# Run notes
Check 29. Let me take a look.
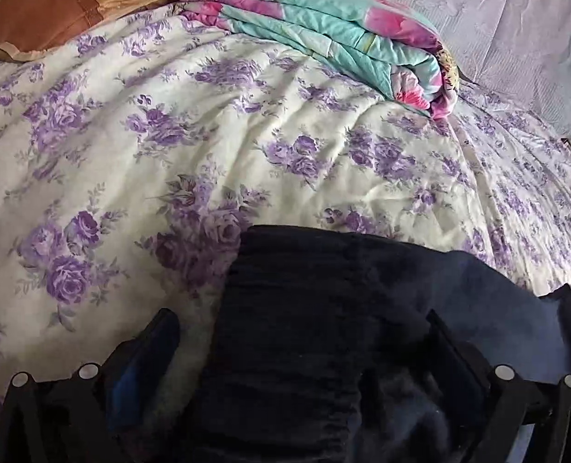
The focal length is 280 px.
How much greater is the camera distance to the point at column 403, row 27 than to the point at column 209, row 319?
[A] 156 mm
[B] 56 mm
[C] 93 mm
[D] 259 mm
A
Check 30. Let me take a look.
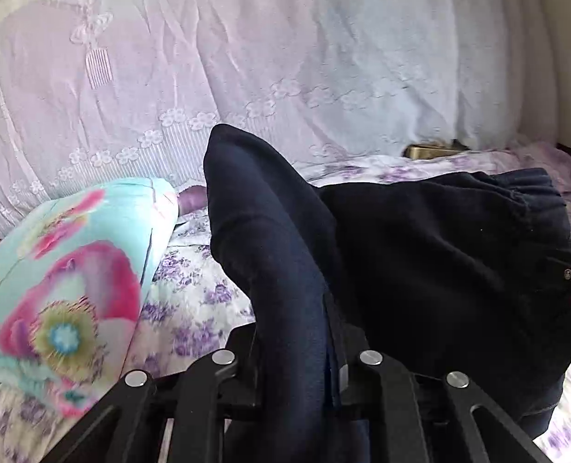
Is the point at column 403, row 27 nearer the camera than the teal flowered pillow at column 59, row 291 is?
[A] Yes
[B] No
B
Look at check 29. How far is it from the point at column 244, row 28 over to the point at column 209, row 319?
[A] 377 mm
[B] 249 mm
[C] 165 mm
A
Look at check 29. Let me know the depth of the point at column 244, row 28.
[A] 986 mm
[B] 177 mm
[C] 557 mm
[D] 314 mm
D
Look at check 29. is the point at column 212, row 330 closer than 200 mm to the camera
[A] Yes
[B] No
A
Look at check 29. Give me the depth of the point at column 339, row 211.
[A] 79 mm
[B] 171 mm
B
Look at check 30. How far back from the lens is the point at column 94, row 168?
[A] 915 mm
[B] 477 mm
B
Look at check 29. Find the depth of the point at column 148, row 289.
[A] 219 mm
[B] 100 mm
B
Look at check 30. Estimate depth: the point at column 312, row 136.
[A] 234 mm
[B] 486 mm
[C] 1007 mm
B
